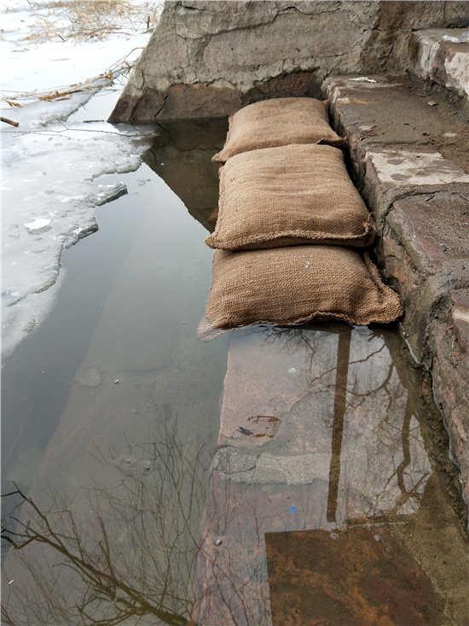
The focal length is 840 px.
[request] Please tell me the depth of the brown burlap sack at (297, 288) as seen from the camera. [feet] Roughly is fine.
[reply] The brown burlap sack at (297, 288) sits 6 feet from the camera.
[request] What's the range from the camera to the stack of sandbags at (292, 225) in feet? Roughly is fine.
[reply] The stack of sandbags at (292, 225) lies at roughly 7 feet from the camera.
[request] Does the stack of sandbags at (292, 225) measure less than 0.57 feet from side to side? Return a boolean.
[reply] false
